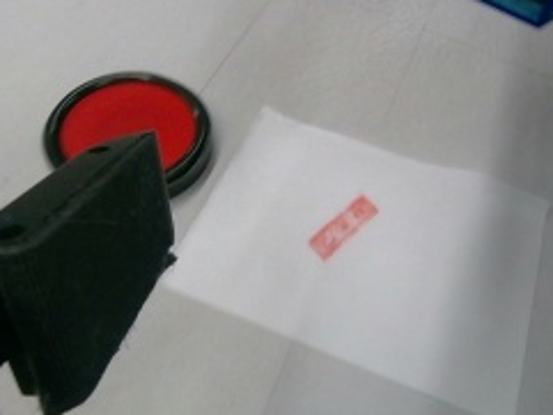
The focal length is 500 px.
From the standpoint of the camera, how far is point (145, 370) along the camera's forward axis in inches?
7.46

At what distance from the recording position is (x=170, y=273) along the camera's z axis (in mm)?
209

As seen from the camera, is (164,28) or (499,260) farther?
(164,28)

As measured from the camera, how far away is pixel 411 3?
12.10 inches

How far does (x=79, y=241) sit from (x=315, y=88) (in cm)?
20.9

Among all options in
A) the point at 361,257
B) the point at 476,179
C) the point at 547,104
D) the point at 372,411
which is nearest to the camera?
the point at 372,411

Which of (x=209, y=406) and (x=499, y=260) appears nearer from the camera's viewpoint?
(x=209, y=406)

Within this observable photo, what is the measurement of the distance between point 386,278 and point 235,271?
2.51 inches

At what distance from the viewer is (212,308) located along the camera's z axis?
202 millimetres

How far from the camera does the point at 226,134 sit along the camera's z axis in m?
0.25

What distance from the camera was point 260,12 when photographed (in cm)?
29.4

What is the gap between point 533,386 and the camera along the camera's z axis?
0.19 metres

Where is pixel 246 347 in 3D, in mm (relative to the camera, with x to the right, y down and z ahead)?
(-11, 53, 194)

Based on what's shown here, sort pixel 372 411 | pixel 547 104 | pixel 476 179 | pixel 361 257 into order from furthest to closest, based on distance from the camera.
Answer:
1. pixel 547 104
2. pixel 476 179
3. pixel 361 257
4. pixel 372 411

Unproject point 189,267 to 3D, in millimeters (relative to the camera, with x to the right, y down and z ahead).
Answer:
(-34, 24, 211)

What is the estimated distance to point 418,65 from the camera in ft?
0.91

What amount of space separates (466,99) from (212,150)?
143mm

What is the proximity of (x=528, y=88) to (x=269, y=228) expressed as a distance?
0.18 m

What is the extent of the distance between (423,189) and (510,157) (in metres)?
0.06

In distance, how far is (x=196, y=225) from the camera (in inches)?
8.68

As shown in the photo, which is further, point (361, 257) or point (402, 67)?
point (402, 67)

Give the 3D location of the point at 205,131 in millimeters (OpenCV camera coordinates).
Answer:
(-31, -34, 232)

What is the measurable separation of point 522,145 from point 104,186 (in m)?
0.23
